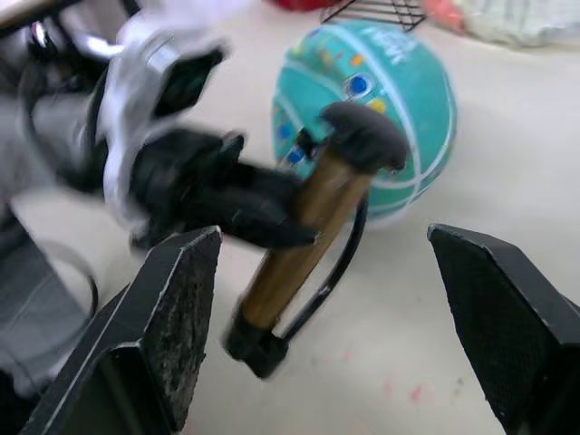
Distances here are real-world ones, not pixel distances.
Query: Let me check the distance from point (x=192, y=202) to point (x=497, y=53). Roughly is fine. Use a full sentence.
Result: Point (x=192, y=202) and point (x=497, y=53) sit about 505 millimeters from each other.
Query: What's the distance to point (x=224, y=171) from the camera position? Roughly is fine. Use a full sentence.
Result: The estimated depth of point (x=224, y=171) from the camera is 203 millimeters.
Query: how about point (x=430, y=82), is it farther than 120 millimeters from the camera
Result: Yes
